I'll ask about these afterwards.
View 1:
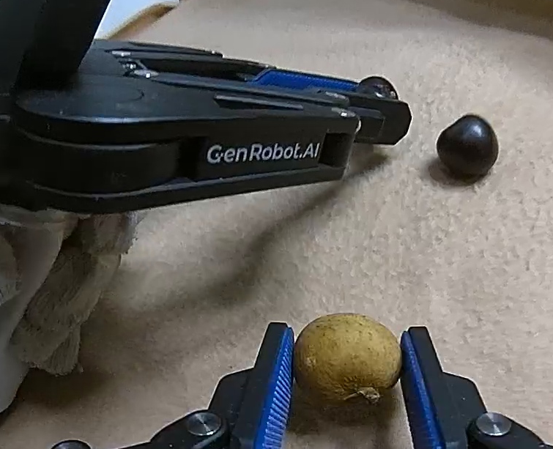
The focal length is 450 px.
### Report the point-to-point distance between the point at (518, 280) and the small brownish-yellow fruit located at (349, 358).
2.7 inches

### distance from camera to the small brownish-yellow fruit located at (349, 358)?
4.6 inches

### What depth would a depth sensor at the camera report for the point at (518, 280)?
5.4 inches

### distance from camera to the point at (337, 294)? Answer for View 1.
6.2 inches

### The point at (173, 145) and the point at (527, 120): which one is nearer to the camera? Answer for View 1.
the point at (173, 145)

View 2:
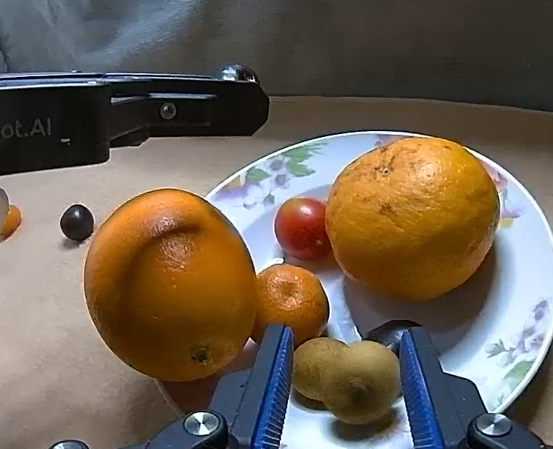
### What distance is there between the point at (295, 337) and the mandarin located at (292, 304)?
0.5 inches

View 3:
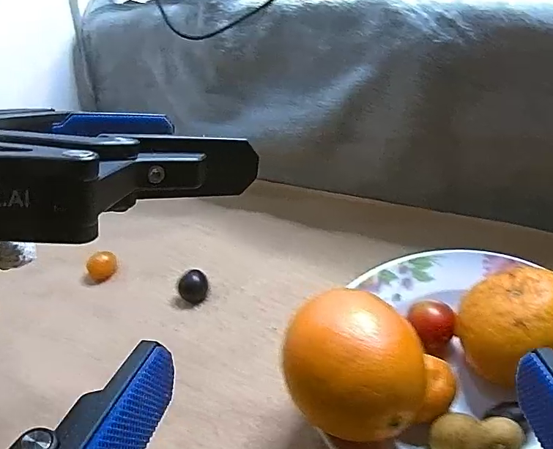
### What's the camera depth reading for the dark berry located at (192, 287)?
13.2 inches

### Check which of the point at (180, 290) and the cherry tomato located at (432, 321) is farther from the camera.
the point at (180, 290)

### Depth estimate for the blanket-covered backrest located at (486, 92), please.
10.9 inches

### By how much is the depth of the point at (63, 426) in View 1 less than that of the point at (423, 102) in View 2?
4.9 inches

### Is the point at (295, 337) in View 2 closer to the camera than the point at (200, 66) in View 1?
no

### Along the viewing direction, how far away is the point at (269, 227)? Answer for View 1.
7.3 inches

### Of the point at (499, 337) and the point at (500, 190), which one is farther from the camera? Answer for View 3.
the point at (500, 190)

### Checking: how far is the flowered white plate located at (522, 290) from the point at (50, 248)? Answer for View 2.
12.1 inches

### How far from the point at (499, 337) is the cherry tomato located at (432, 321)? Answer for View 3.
2.1 inches

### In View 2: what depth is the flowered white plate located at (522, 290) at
6.2 inches

